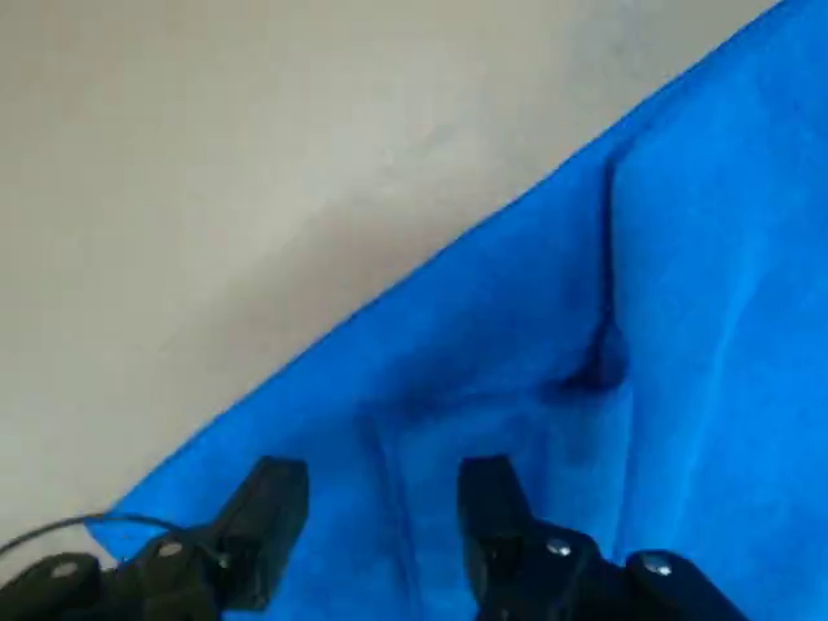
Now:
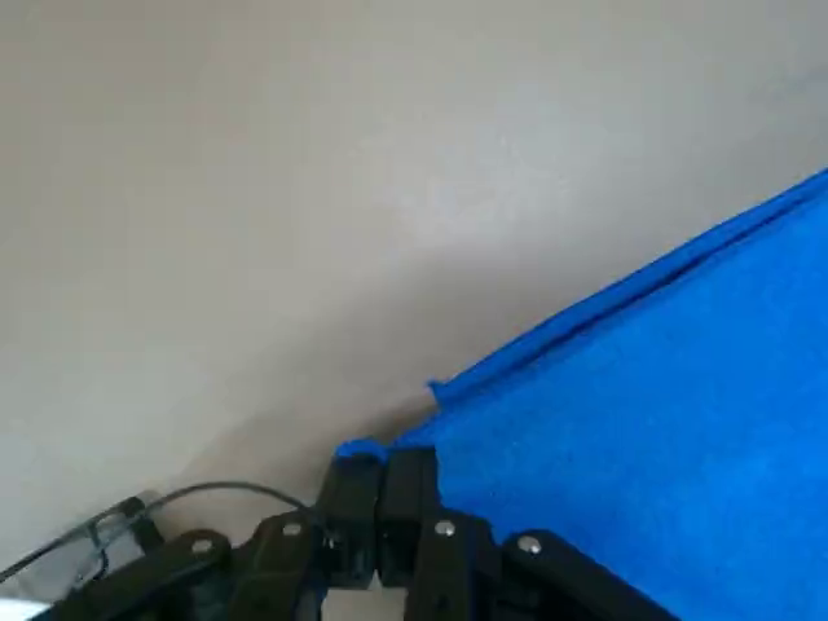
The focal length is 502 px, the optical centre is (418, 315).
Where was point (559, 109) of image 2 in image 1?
[165, 201]
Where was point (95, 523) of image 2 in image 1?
out of view
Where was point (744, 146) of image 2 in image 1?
[373, 223]
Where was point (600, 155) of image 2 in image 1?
[222, 249]
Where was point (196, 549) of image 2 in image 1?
on the gripper
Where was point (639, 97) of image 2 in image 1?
[251, 179]
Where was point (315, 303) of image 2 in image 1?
out of view
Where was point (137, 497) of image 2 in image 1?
out of view
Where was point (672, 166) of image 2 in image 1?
[301, 252]
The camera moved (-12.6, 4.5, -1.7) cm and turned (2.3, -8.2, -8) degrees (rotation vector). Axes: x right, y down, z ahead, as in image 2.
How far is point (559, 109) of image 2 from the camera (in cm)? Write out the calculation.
Match in image 1: (165, 201)
Lens distortion: small
With the camera's turn undone = (165, 201) rotated by (-2.3, 8.2, 8) degrees = (267, 201)
Parallax in x = 267 - 559 = -292 px
Pixels from centre = 267 - 418 = -151 px
Depth = (focal length * move right - pixels from centre * move ahead) / parallax = (502 * (-12.6) - (-151) * (-1.7)) / (-292) = (-6325.2 - 256.7) / (-292) = -6581.9 / (-292) = 22.5 cm
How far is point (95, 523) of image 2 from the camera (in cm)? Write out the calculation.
Match in image 1: out of view, so can't triangulate
Estimated depth ≈ 26.9 cm
